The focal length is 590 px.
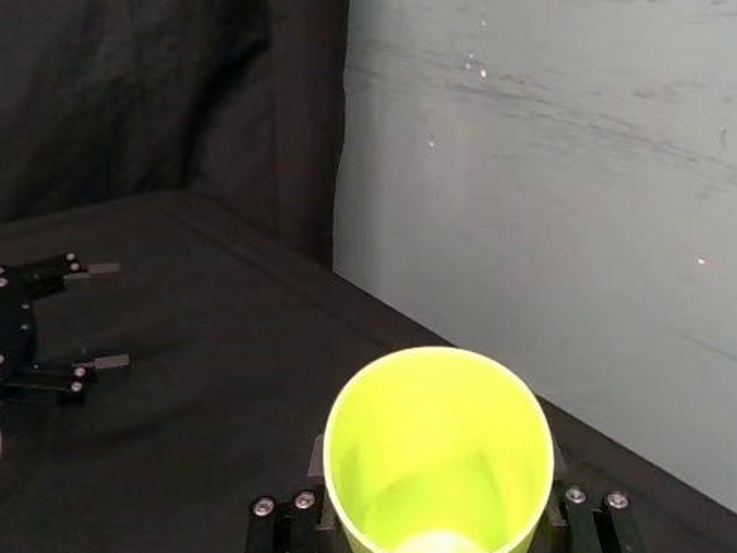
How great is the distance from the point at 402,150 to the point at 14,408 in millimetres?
619

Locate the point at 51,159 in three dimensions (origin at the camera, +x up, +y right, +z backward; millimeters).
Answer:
(143, -386, -734)

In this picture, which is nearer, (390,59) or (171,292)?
(171,292)

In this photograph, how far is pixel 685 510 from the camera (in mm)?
367

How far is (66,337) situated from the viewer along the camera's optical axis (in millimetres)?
527

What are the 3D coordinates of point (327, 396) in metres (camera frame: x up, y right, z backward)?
(-0.094, -0.032, -0.465)

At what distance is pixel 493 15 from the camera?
0.699m

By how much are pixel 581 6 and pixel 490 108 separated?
0.549ft

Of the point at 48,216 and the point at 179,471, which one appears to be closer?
the point at 179,471

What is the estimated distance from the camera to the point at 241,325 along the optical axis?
549 mm

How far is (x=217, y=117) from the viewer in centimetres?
83.2

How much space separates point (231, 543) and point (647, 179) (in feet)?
1.714

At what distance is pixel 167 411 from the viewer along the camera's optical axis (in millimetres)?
447

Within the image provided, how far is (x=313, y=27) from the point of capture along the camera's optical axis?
0.776m

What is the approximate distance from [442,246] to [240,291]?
37.6 cm

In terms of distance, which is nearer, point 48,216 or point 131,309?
point 131,309

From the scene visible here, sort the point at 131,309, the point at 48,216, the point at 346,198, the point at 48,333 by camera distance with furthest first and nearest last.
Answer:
the point at 346,198 > the point at 48,216 > the point at 131,309 > the point at 48,333

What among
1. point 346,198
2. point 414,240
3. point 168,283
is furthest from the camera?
point 346,198

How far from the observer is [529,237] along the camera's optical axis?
0.753 metres

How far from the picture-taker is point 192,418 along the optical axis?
1.447 ft

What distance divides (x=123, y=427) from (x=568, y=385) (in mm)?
559

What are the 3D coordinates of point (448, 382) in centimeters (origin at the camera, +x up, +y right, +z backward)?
(-3.1, 2.4, -17.3)

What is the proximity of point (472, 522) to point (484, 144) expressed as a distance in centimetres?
64.1
